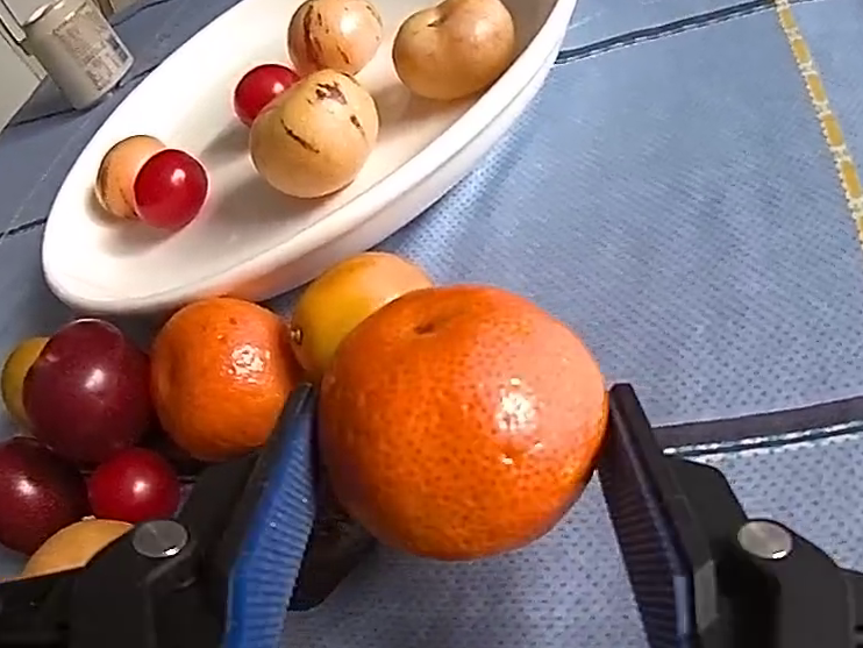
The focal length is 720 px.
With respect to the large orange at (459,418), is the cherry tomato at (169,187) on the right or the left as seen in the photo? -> left
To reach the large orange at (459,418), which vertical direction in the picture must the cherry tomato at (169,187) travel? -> down
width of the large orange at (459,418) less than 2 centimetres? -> no
